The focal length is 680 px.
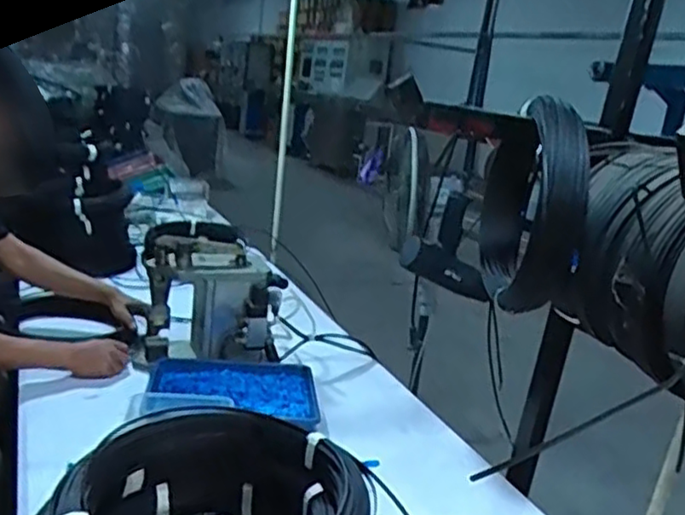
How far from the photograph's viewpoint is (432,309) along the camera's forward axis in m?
2.520

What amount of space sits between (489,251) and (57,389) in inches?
33.83

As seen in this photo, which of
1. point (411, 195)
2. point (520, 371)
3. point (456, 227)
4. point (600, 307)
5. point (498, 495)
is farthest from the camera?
point (411, 195)

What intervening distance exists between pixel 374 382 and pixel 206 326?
1.278 feet

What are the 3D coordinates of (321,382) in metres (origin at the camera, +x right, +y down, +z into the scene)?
(-0.046, 0.275, 1.501)

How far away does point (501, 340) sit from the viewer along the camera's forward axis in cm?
160.9

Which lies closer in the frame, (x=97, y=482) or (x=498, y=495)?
(x=97, y=482)

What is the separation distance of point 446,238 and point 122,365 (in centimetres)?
73.0

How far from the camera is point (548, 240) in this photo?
888 mm

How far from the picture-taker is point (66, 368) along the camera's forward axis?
1.375m

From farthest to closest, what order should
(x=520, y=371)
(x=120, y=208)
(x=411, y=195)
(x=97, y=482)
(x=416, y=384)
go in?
(x=416, y=384), (x=411, y=195), (x=120, y=208), (x=520, y=371), (x=97, y=482)

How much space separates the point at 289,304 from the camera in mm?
1530

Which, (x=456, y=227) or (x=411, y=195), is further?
(x=411, y=195)

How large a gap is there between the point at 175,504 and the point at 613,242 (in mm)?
630

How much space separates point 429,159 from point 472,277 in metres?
1.025

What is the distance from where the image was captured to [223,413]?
2.660 feet

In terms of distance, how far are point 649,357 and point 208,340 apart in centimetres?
96.2

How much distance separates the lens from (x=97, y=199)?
207.4 cm

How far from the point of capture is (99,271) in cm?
207.3

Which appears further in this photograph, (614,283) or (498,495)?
(498,495)

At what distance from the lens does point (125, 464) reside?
2.543 ft

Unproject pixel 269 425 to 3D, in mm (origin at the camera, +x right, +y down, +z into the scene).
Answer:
(-85, 195, 795)

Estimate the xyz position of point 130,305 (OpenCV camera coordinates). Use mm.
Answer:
(-500, 114, 1609)
